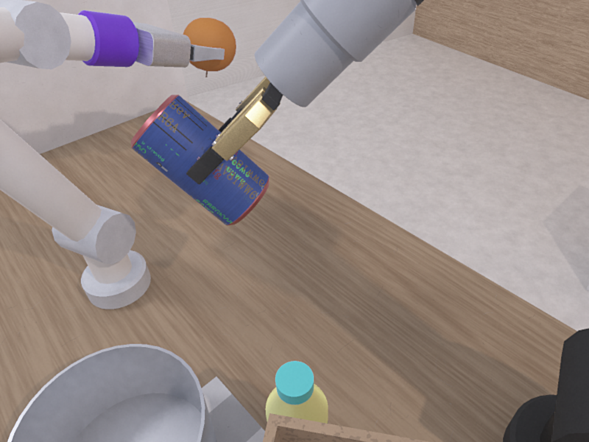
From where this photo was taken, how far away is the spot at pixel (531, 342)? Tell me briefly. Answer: The depth is 539 mm.
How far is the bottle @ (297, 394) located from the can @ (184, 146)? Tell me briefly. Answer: Approximately 227 mm.
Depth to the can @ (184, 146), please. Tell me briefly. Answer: The can @ (184, 146) sits about 385 mm away.
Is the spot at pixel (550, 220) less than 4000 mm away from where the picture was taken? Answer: Yes
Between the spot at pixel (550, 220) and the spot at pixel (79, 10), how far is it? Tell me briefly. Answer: I'd say 2006 mm.
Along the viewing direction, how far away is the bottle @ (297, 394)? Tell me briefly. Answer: Approximately 331 mm.
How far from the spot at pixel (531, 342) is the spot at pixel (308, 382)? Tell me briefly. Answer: It's about 347 mm.
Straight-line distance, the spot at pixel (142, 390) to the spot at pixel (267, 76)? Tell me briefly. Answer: About 374 mm.
